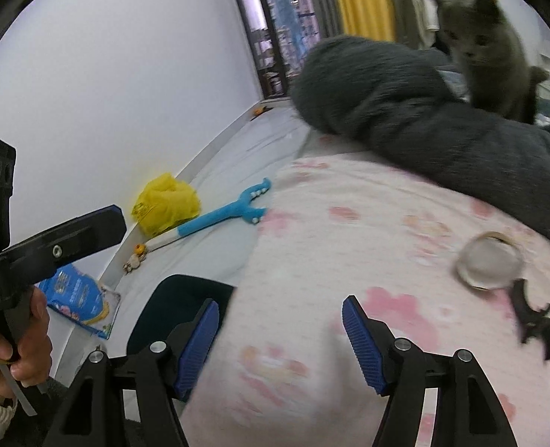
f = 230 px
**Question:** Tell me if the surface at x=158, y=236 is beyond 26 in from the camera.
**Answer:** yes

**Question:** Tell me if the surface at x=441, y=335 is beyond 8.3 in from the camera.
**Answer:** no

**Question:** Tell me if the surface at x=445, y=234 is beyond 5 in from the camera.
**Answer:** yes

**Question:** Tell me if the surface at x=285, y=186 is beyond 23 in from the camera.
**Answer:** no

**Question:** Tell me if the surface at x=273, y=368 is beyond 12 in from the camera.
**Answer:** no

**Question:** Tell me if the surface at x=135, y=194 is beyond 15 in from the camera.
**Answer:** yes

